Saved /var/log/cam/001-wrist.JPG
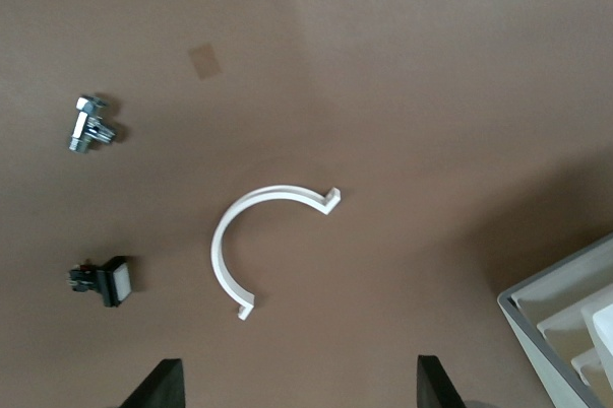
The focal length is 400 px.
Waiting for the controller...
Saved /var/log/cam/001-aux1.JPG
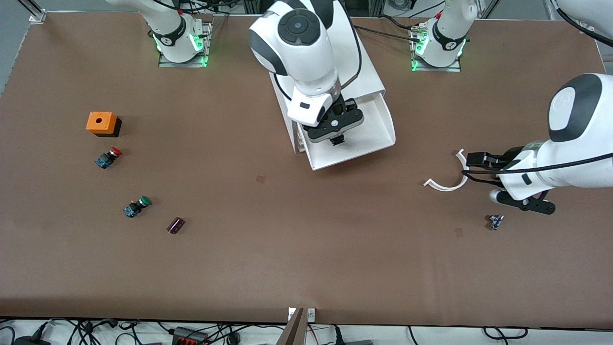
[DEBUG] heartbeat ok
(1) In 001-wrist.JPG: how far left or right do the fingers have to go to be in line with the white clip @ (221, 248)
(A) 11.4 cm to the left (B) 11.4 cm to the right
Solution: (A) 11.4 cm to the left
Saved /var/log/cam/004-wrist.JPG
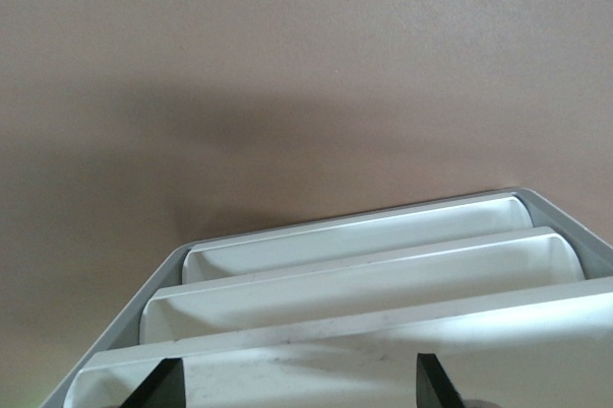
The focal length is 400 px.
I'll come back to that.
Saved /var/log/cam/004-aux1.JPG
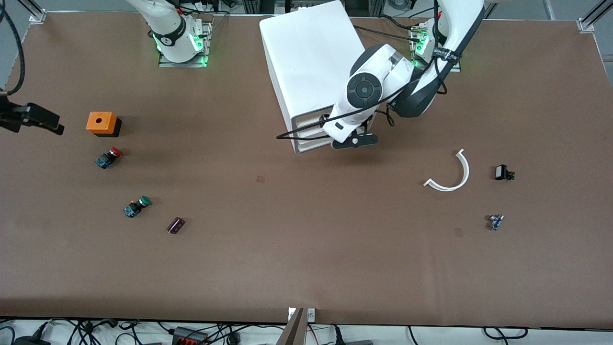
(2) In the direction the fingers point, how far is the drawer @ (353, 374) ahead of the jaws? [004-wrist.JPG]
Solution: 0.7 cm
